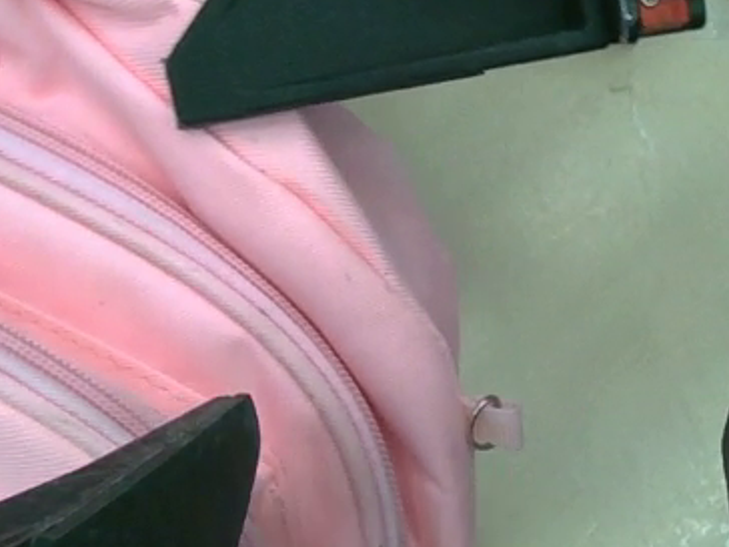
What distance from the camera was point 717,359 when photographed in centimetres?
41.7

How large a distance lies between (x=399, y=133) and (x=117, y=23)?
0.267 meters

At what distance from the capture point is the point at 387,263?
17.6 cm

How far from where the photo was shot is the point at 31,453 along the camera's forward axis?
0.183 m

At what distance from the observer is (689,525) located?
1.319 ft

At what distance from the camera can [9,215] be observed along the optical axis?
0.181 metres

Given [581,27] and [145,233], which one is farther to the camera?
[145,233]

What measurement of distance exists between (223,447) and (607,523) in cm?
31.1

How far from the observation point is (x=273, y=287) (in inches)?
7.05

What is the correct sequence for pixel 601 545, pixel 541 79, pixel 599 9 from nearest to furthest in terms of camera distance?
pixel 599 9
pixel 601 545
pixel 541 79

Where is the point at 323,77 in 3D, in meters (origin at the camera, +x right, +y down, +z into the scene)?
(-0.007, -0.036, 0.162)

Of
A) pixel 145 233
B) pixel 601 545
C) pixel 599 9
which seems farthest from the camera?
pixel 601 545

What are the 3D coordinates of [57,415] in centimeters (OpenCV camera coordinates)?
(-5.8, 2.8, 18.2)

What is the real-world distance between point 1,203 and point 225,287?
46mm

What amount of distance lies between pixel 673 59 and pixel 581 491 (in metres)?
0.235

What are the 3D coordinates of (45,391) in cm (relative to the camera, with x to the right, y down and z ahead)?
(-6.1, 2.3, 18.3)

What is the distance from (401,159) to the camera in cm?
43.3

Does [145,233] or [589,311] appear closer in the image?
[145,233]

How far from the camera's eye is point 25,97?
18.9cm

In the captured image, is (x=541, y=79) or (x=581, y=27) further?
(x=541, y=79)

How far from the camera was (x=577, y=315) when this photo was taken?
0.420 meters

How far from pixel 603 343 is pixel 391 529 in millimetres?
264
